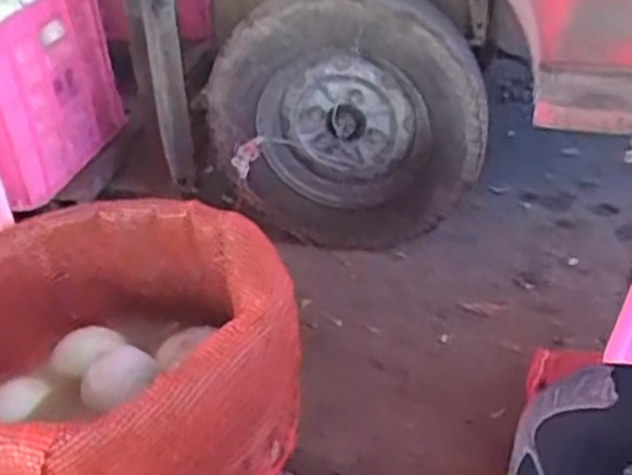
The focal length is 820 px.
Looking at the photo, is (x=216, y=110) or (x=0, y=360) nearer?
(x=0, y=360)

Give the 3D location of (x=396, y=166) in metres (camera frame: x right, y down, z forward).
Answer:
(0.136, -0.119, 1.382)

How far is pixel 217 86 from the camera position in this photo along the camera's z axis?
3.889 ft

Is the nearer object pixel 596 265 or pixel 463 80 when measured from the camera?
pixel 463 80

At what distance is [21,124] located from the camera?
1204mm

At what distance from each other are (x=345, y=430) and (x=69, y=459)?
1.800 ft

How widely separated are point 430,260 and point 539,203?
0.45 m

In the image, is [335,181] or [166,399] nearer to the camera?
[166,399]

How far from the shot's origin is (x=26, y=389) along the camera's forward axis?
2.517 feet

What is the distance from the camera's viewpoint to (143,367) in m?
0.77

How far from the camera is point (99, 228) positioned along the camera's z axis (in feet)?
2.62

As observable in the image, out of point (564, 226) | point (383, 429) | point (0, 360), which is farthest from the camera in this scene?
point (564, 226)

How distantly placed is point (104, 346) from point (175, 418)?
0.24 meters

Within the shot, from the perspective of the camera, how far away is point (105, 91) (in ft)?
4.59

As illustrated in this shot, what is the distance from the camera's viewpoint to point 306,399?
3.557 ft

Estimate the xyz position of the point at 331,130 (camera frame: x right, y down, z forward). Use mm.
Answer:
(25, -171, 1316)

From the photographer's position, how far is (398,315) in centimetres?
129.3

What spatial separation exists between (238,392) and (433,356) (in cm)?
62.9

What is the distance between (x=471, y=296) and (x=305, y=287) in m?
0.28

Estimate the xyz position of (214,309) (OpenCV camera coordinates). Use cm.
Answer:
(-10.3, 7.4, 84.5)

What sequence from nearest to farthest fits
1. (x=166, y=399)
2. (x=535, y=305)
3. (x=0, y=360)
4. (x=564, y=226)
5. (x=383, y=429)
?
(x=166, y=399), (x=0, y=360), (x=383, y=429), (x=535, y=305), (x=564, y=226)

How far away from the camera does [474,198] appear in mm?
1727

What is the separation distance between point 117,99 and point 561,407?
1.15m
